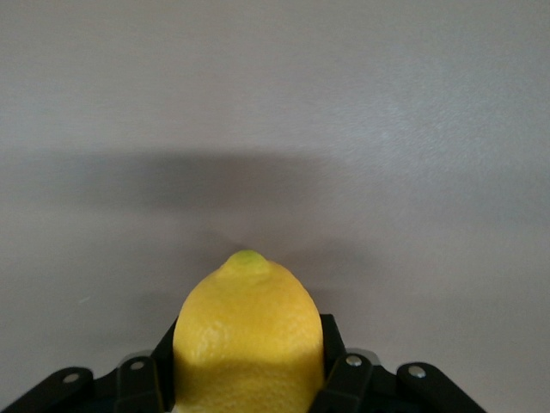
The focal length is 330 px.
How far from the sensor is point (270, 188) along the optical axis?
0.573ft

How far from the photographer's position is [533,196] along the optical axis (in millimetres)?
168

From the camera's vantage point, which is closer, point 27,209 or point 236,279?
point 236,279

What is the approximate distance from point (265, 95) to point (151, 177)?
0.074 metres

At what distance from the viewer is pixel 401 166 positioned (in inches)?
6.66

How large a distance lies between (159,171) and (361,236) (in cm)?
11.2

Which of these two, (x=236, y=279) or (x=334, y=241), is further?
(x=334, y=241)

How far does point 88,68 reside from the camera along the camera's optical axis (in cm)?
17.1

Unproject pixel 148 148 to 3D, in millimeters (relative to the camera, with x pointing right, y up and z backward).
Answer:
(-68, 31, -175)

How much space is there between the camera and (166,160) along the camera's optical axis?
17.6 centimetres

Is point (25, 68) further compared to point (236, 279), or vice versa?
point (25, 68)

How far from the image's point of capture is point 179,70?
169 millimetres

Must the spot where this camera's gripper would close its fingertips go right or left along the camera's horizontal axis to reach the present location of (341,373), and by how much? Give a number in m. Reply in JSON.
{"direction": "right", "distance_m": 0.031}

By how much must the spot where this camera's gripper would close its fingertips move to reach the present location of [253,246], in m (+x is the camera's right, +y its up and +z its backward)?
(-0.002, 0.039, -0.016)

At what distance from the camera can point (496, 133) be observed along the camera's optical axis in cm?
16.4

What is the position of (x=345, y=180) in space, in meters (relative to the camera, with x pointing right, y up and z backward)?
(0.035, 0.014, -0.172)

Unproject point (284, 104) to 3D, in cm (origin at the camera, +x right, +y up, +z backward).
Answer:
(0.3, 5.2, -16.8)

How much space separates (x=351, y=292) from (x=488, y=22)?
149 millimetres

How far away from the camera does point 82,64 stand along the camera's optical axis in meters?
0.171

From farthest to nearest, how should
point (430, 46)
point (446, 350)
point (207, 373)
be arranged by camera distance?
point (446, 350) > point (430, 46) > point (207, 373)

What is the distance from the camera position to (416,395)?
0.095m

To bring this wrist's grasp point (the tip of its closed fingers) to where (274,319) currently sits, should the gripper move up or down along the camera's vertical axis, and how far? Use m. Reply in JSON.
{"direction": "up", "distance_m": 0.019}

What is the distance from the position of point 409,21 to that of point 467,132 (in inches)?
2.43

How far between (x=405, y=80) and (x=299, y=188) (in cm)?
7.4

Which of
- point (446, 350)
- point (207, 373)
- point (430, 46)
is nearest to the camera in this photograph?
point (207, 373)

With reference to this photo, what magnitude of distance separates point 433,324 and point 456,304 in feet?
0.055

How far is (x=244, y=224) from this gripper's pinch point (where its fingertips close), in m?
0.053
